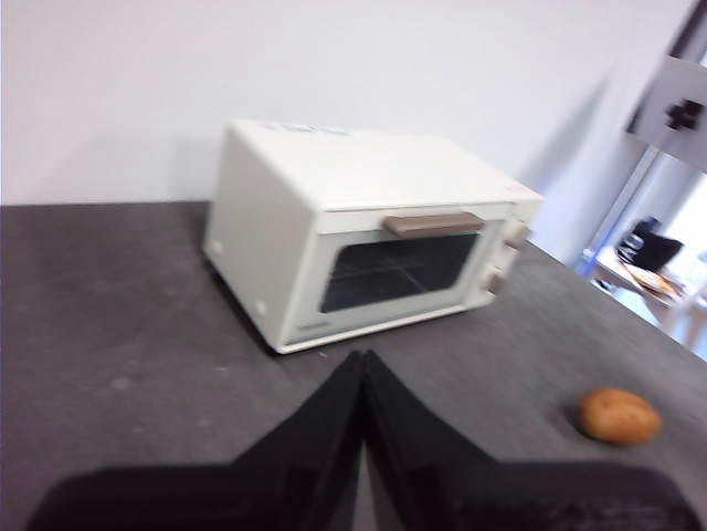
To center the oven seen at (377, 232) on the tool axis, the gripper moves 1.4cm to the right and 7.2cm down.
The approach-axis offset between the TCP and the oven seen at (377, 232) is 37.4cm.
